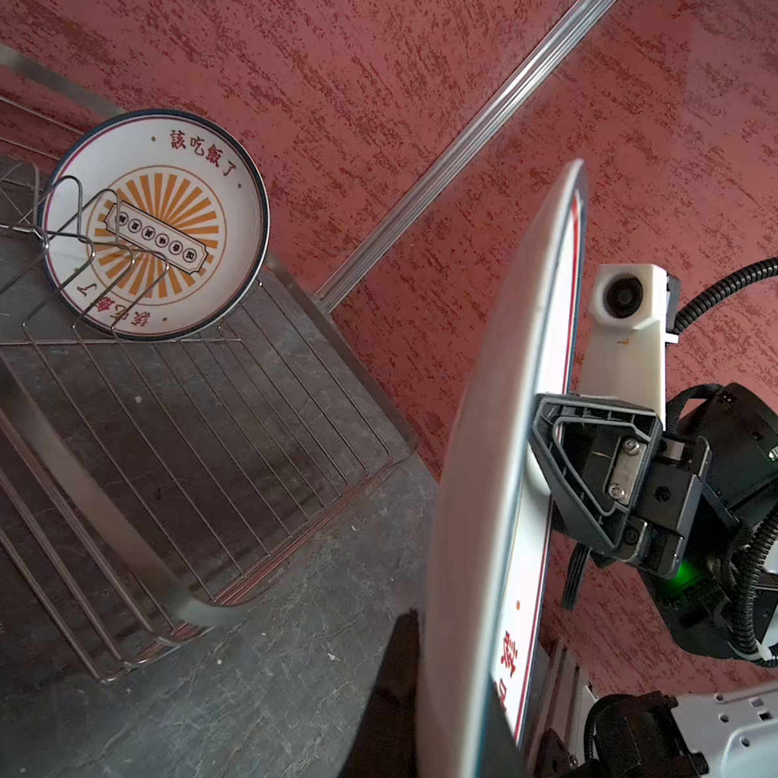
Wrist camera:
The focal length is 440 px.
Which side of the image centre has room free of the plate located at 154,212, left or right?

Right

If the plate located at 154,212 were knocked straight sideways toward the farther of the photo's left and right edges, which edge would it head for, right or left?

Right

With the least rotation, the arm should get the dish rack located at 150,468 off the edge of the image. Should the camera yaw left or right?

Right

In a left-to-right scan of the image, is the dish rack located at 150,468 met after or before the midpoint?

Before

